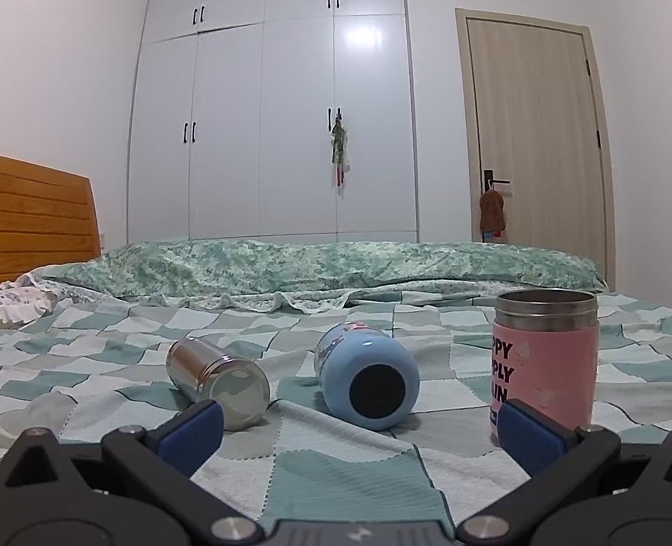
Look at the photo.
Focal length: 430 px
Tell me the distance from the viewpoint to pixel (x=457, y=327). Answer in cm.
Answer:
82 cm.
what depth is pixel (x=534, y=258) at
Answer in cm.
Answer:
118 cm.
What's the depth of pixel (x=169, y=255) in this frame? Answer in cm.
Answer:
132 cm.
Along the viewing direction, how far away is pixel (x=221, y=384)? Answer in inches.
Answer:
13 in.
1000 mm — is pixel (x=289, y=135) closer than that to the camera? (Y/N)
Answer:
N.
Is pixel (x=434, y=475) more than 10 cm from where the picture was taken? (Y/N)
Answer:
Y.
